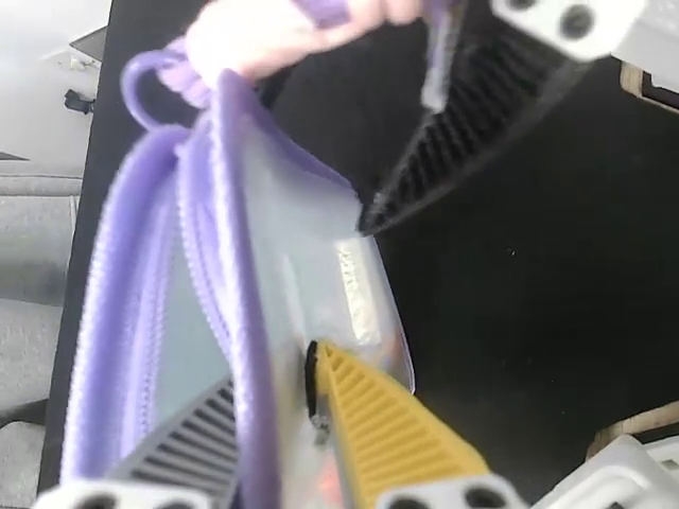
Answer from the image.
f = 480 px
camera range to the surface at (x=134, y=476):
81 mm
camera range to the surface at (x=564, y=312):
246 mm
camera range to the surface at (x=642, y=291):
226 mm
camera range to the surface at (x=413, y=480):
82 mm
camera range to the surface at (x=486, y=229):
278 mm
